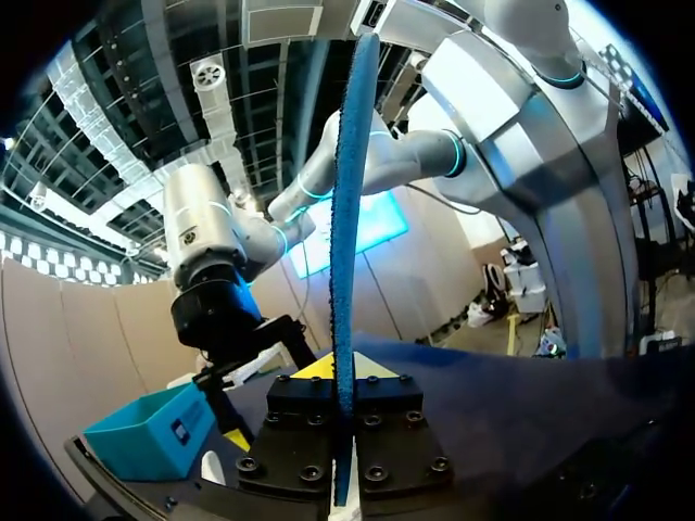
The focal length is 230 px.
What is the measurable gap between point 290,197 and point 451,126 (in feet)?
1.538

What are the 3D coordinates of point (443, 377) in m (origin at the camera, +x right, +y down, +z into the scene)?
(0.182, 0.207, 0.365)

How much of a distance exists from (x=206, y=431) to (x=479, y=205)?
0.941 m

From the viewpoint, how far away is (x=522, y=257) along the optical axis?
1.662 meters

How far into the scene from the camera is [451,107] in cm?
35.4

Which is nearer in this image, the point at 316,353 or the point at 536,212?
the point at 536,212

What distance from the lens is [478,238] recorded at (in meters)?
2.586

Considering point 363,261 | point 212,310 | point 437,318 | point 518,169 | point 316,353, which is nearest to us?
point 212,310

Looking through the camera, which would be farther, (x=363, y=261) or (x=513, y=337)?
(x=363, y=261)

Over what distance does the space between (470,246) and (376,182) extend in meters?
2.804

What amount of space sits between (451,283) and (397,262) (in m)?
0.774

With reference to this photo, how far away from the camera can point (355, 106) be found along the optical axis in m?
0.056

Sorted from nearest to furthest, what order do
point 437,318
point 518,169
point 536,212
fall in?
point 518,169
point 536,212
point 437,318

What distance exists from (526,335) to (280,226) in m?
1.911

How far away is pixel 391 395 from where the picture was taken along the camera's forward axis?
0.232ft

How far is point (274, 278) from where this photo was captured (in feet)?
7.504

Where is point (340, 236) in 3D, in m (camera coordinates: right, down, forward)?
(-0.002, -0.009, 0.067)

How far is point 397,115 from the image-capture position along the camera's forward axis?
488.6 cm

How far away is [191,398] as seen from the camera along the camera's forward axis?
44.8 centimetres

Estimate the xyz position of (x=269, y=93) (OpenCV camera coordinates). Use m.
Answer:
(-1.525, -3.461, 3.471)

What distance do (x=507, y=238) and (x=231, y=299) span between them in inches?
101.43

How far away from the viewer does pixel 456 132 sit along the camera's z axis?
0.443 metres

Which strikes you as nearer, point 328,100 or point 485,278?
point 485,278
